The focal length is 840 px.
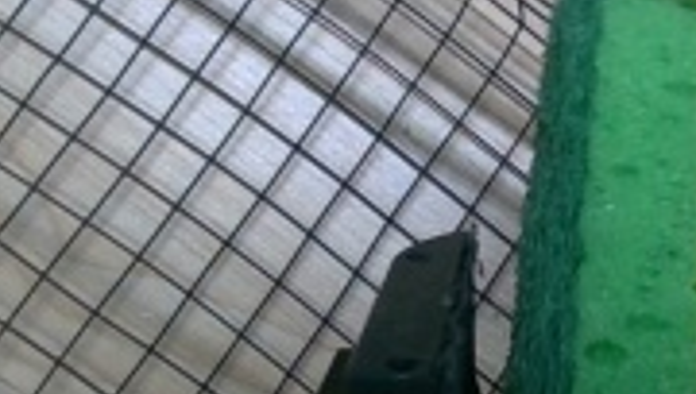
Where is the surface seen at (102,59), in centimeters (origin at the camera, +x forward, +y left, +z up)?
(19.6, 5.0, 2.9)

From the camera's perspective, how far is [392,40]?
0.615ft

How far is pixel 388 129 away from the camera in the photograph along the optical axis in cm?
18.4

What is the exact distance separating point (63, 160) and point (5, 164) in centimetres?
1.2

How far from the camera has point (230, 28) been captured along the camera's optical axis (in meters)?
0.192

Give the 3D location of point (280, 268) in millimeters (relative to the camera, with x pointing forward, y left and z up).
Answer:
(183, 13, -15)

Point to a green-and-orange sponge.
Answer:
(655,345)

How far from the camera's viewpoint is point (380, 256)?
0.591 feet

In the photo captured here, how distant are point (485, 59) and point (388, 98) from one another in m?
0.023

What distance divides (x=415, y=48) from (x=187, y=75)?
0.048 metres

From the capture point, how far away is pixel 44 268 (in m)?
0.190

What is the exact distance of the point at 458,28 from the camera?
0.611 feet

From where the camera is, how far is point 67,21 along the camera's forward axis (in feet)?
0.652

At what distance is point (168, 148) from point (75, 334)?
0.042 metres

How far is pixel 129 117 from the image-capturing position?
0.633 feet
